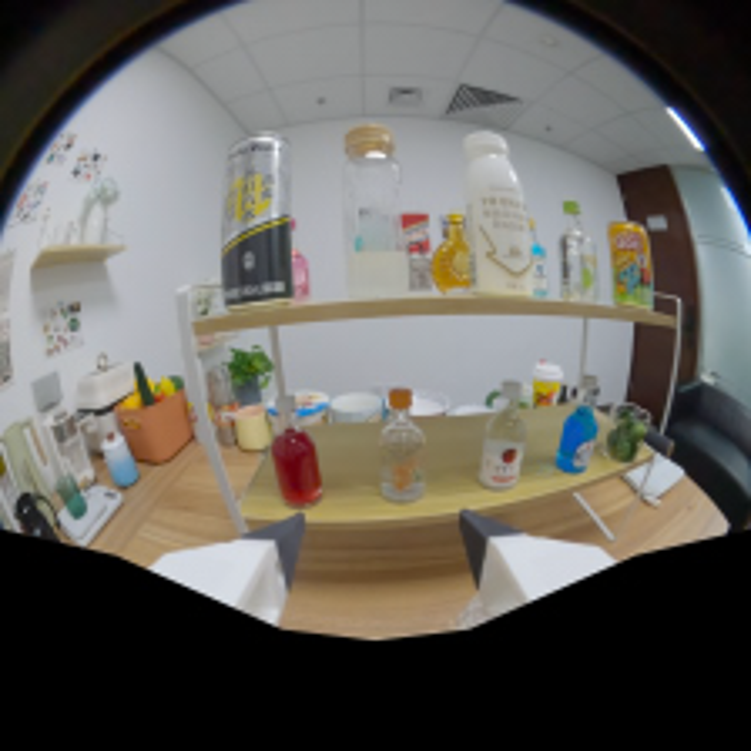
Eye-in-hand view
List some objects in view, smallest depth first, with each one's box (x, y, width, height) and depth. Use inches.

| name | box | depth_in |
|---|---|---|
| black and silver can | [221, 131, 74, 177] | 6.6 |
| white bottle | [463, 131, 70, 164] | 7.2 |
| clear glass bottle | [580, 225, 20, 77] | 7.4 |
| clear glass bottle | [345, 124, 64, 174] | 7.5 |
| clear glass bottle | [560, 201, 23, 101] | 7.5 |
| clear glass bottle | [379, 389, 47, 114] | 8.7 |
| red liquid bottle | [272, 396, 50, 114] | 8.8 |
| clear glass bottle | [479, 382, 47, 107] | 8.9 |
| blue liquid bottle | [557, 376, 43, 97] | 9.1 |
| clear glass bottle | [530, 218, 20, 80] | 10.9 |
| clear glass bottle | [432, 215, 41, 80] | 11.5 |
| two-tier wooden shelf rack | [178, 288, 503, 245] | 12.8 |
| brown basket | [114, 389, 80, 74] | 21.2 |
| green potted plant | [225, 345, 50, 61] | 52.7 |

